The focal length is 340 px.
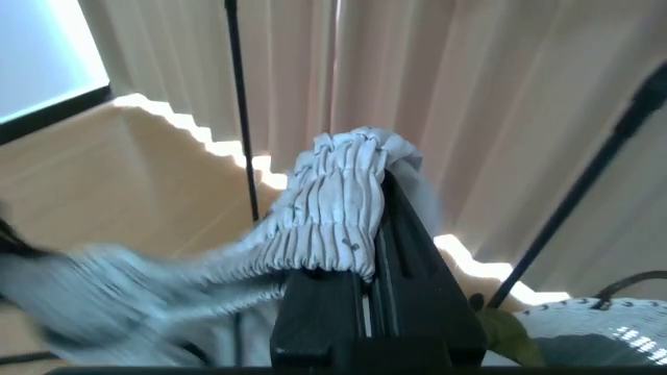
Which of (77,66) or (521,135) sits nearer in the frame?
(521,135)

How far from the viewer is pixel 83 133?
5.272 feet

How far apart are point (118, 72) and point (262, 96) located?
3.309 feet

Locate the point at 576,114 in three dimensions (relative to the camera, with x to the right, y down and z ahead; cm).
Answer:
(54.3, -16.9, 74.1)

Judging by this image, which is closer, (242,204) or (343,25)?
(343,25)

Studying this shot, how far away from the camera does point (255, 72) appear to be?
1162mm

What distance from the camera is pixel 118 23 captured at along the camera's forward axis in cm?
143.3

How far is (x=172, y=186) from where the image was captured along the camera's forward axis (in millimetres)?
1379

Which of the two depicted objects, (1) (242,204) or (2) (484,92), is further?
(1) (242,204)

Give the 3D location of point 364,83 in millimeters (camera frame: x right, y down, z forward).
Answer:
(89, -309, 980)

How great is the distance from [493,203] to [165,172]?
128.8cm

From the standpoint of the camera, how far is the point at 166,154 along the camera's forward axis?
1521 mm

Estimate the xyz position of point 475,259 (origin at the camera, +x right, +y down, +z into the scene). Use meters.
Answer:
(0.486, 0.242, 1.145)

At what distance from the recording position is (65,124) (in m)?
1.661

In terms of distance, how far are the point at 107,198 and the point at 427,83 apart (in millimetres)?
1275

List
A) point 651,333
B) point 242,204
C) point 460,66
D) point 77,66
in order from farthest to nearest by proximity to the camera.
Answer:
1. point 77,66
2. point 242,204
3. point 460,66
4. point 651,333

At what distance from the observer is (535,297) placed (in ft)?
3.567

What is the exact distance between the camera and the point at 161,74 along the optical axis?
1.474 m

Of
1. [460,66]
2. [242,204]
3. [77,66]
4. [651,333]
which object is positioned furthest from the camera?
[77,66]

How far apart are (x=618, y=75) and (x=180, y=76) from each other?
1439 mm

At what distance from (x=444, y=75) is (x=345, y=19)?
29.4cm

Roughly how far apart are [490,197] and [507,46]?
430 mm

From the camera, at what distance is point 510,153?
2.881ft
